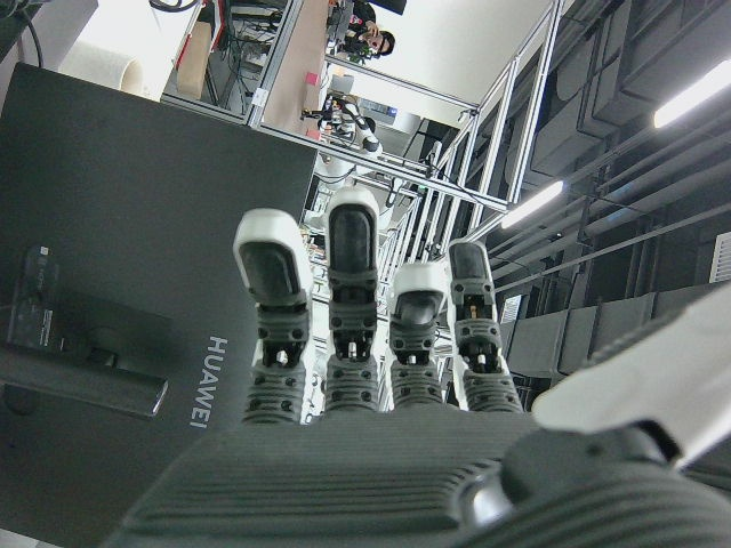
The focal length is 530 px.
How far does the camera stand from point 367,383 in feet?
0.594

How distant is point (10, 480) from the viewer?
0.602 m

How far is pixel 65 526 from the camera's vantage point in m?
0.613

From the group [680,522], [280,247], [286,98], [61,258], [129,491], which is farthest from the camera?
[286,98]

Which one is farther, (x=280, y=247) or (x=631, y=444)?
(x=280, y=247)

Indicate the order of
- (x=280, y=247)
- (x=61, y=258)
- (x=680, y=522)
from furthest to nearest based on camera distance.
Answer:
(x=61, y=258), (x=280, y=247), (x=680, y=522)

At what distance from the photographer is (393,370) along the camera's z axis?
0.199 m

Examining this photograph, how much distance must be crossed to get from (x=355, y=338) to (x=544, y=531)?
0.125 metres

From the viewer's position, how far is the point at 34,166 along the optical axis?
1.738 ft

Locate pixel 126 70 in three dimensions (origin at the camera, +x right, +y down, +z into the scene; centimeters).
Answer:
(-36.1, -31.2, 79.2)

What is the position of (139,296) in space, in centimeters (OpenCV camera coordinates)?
(-23.5, 1.9, 54.9)

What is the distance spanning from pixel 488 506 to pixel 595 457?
0.057ft

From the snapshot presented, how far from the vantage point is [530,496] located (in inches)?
2.85

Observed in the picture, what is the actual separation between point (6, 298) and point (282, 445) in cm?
58.8

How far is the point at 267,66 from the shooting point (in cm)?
224.6

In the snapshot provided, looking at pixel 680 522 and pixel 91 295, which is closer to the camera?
pixel 680 522

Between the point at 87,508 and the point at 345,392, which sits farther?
the point at 87,508

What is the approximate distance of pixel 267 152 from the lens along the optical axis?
1.721 ft

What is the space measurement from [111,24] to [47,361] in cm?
61.4

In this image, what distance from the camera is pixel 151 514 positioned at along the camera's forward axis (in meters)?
0.084

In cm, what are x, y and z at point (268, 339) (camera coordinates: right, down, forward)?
(-3.2, 2.0, 17.4)

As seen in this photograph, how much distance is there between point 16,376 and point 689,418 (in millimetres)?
546

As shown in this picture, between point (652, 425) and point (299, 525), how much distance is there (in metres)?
0.056
